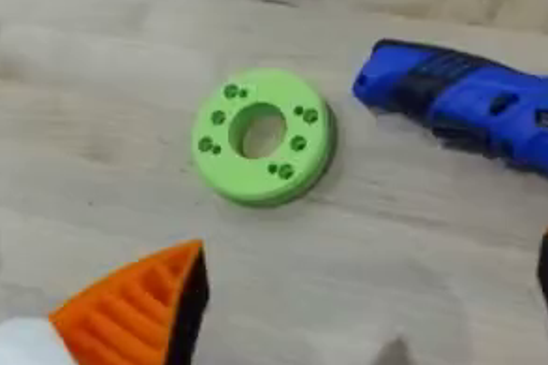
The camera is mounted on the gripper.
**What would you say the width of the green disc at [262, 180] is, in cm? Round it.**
9 cm wide.

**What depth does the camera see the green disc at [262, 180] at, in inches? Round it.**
Estimated at 16 in.

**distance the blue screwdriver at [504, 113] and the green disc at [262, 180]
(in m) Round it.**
Roughly 0.15 m in a straight line.

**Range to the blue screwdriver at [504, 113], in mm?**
Roughly 372 mm.

